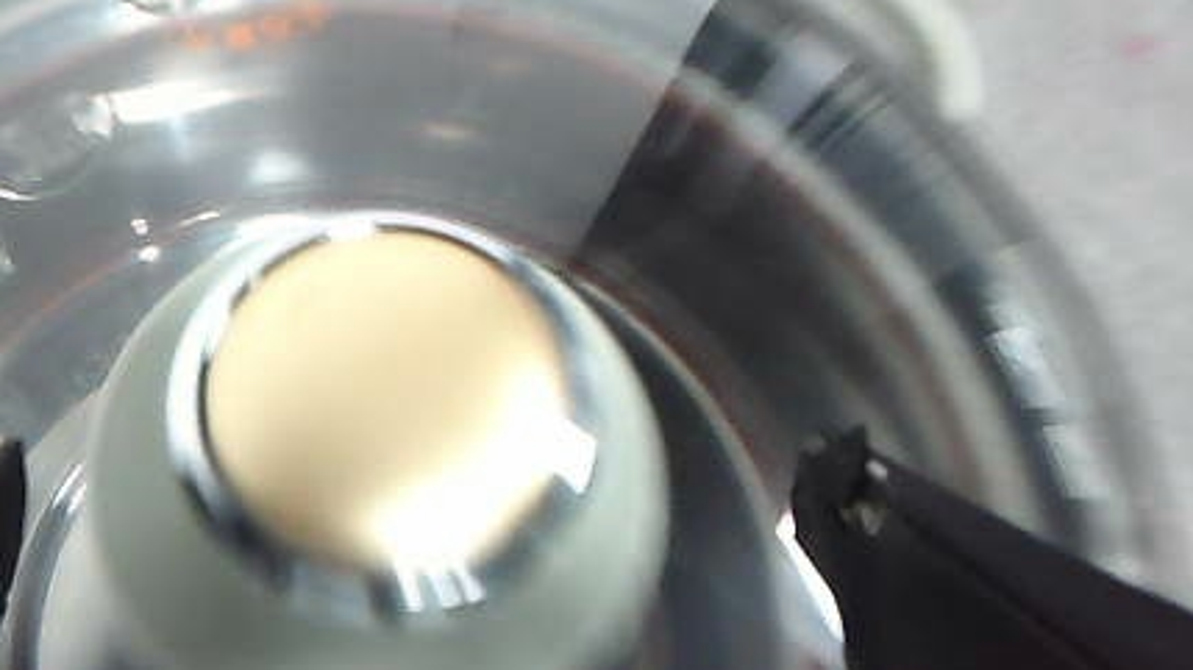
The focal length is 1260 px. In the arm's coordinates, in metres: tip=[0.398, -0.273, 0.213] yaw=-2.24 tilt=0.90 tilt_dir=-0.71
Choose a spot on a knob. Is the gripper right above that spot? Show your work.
Knob: pixel (390, 485)
Where the gripper would land: (416, 484)
Error right in the image ≈ -0.003 m
Error up in the image ≈ 0.000 m
Image right, in the arm's axes = (cos(yaw), sin(yaw)) = (cos(-2.24), sin(-2.24)) = (-0.620, -0.784)
Image up, in the arm's axes = (-sin(yaw), cos(yaw)) = (0.784, -0.620)
Move = error right × image right + error up × image up = -0.003 × (-0.620, -0.784) + 0.000 × (0.784, -0.620) = (0.002, 0.002) m
Target = tip + move = (0.398, -0.273) + (0.002, 0.002) = (0.400, -0.271) m
Length of the move = √(0.002² + 0.002²) = 0.003 m
Lined up (within 0.02 m)? 0.003 < 0.02, so yes
